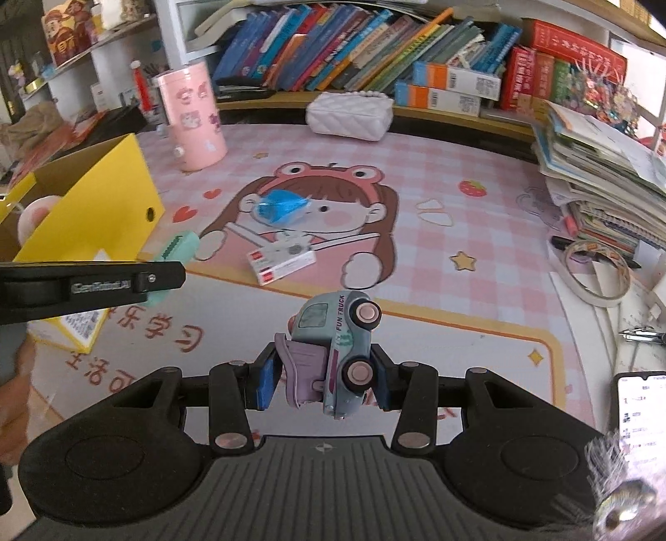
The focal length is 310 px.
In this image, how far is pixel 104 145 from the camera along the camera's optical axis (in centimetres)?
28.3

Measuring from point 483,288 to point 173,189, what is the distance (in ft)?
1.357

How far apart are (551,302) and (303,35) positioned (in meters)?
0.589

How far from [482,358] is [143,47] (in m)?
1.213

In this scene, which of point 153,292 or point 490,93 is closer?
point 153,292

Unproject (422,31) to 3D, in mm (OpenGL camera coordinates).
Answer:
(172, 420, -389)

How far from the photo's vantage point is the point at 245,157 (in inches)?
17.57

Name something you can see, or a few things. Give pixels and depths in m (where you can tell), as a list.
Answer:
- small pale-blue toy truck [339, 346]: 0.117 m
- yellow box [95, 208]: 0.237 m
- clip [173, 248]
- packet [281, 206]: 0.308 m
- card box [281, 260]: 0.267 m
- phone [642, 412]

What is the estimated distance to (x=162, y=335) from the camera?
24.0cm

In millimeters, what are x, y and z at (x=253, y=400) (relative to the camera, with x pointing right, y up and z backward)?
(-23, -40, -95)

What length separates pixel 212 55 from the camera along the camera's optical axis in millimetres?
544

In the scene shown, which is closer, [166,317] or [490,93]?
[166,317]

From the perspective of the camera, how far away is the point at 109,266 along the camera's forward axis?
0.371 ft

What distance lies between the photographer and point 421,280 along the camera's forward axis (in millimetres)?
261

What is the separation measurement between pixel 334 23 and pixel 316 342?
581mm

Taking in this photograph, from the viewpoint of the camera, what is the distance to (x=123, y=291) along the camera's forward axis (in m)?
0.122

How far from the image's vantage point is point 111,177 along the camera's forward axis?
0.255 meters

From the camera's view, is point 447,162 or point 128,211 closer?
point 128,211
